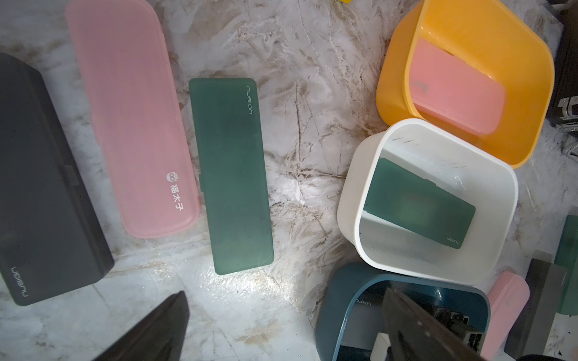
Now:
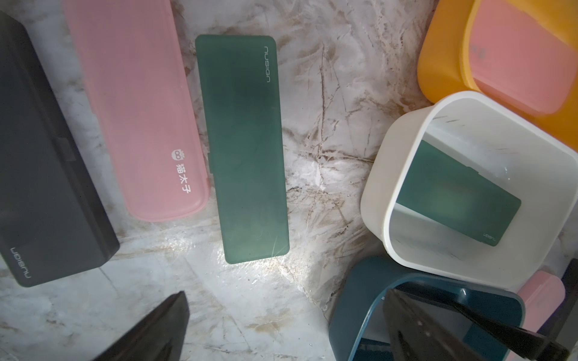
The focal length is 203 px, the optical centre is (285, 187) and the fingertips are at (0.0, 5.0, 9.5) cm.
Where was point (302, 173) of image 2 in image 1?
[283, 190]
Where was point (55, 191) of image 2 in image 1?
[59, 212]
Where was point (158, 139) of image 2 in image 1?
[154, 163]
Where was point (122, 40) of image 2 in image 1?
[126, 83]
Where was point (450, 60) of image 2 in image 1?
[398, 95]
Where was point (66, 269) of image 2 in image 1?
[64, 286]
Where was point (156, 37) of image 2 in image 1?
[156, 80]
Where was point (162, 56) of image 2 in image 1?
[159, 94]
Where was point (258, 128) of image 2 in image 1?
[243, 152]
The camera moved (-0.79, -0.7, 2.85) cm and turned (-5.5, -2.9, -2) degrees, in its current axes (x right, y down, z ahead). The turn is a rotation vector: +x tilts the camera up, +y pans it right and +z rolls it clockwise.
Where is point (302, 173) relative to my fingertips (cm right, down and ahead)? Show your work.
In image 1: (283, 190)
Lens distortion: small
With the camera's turn undone = (283, 190) rotated by (5.5, 2.9, 2) degrees = (294, 171)
Parallax in x = 294 - 302 = -8 px, too small to triangulate
Depth ≈ 23.0 cm
Right of the camera = (x - centre x) × depth / focal length = (302 - 285) × 23.0 / 203 = 1.9 cm
Down from the camera = (y - centre y) × depth / focal length = (173 - 187) × 23.0 / 203 = -1.6 cm
From the fingertips = (right, down, depth) - fingertips = (1.9, -1.6, 23.0) - (0.0, 5.0, 9.5) = (1.9, -6.6, 13.5) cm
Between the fingers? no
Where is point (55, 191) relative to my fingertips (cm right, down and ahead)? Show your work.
In image 1: (59, 212)
Lens distortion: small
With the camera's turn undone = (59, 212) rotated by (5.5, 2.9, 2) degrees = (81, 184)
Parallax in x = 81 - 55 = 26 px
Pixels from centre = 81 - 285 = -204 px
Depth = (focal length × move right - pixels from centre × move ahead) / parallax = (203 × (-0.79) - (-204) × 2.85) / 26 = (-160.37 - (-581.4)) / 26 = 421.03 / 26 = 16.2 cm
Right of the camera = (x - centre x) × depth / focal length = (55 - 285) × 16.2 / 203 = -18.4 cm
Down from the camera = (y - centre y) × depth / focal length = (191 - 187) × 16.2 / 203 = 0.3 cm
From the fingertips = (right, down, depth) - fingertips = (-18.4, 0.3, 16.2) - (0.0, 5.0, 9.5) = (-18.4, -4.7, 6.7) cm
Between the fingers? no
